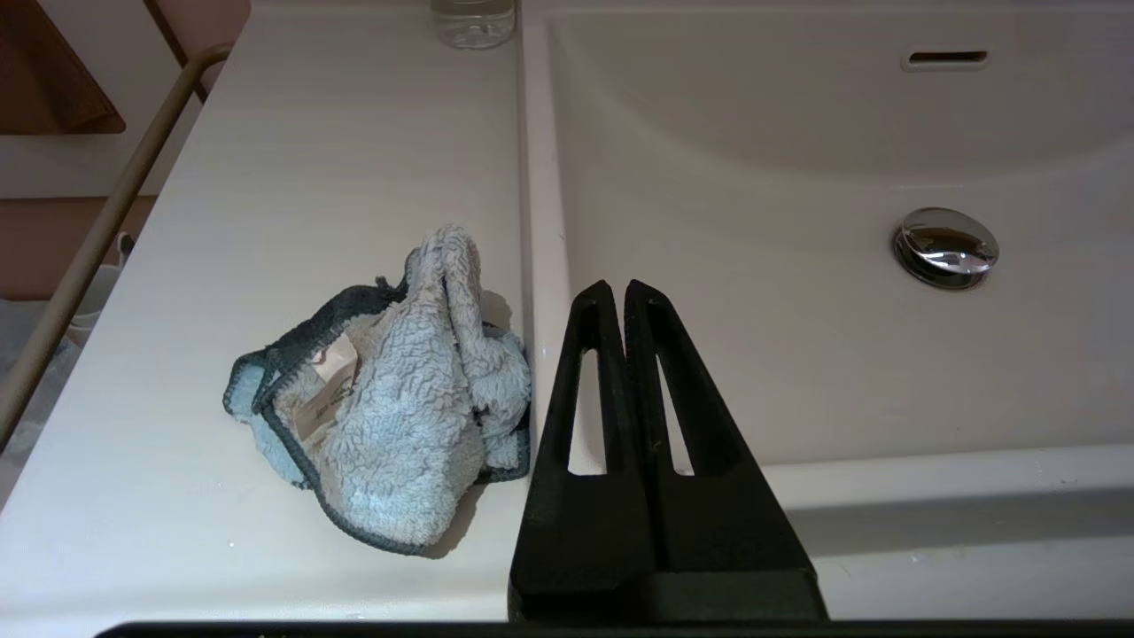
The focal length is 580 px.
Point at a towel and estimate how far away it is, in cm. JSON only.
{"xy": [379, 400], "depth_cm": 20.2}
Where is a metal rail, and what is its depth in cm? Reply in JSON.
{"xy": [33, 360], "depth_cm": 30.1}
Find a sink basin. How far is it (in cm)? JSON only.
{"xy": [749, 127], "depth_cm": 44.3}
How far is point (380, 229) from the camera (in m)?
0.344
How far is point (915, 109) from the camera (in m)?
0.439
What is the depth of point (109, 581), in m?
0.222
